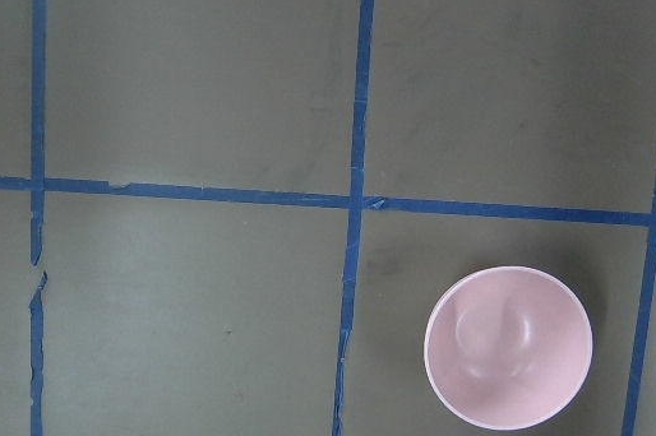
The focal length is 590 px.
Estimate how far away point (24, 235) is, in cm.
45.7
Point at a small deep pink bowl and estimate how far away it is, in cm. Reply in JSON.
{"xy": [508, 334], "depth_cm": 46.9}
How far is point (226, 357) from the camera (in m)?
0.472
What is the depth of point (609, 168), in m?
0.457
